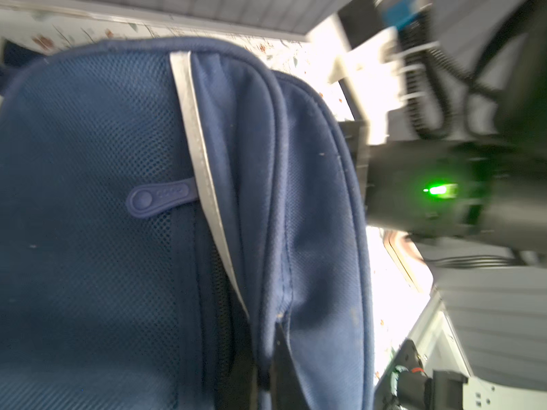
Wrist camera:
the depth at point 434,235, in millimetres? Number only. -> 132
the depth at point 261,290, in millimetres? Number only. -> 75
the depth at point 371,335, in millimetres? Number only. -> 94
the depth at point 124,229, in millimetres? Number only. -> 91
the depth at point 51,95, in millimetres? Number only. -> 95
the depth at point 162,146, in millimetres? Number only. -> 96
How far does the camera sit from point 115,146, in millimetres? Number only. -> 94
